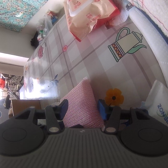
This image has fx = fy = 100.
Which of the surface at x=78, y=75 and the sponge near x=82, y=106 is at the front, depth-wise? -> The closer one is the sponge near x=82, y=106.
Which of the surface at x=111, y=52 and the surface at x=34, y=29 is at the front, depth-wise? -> The closer one is the surface at x=111, y=52.
Which of the surface at x=154, y=43 and the surface at x=20, y=105 is at the front, depth-wise? -> The closer one is the surface at x=154, y=43.
Which of the surface at x=14, y=95 and the surface at x=63, y=31 is at the front, depth-wise? -> The closer one is the surface at x=63, y=31.
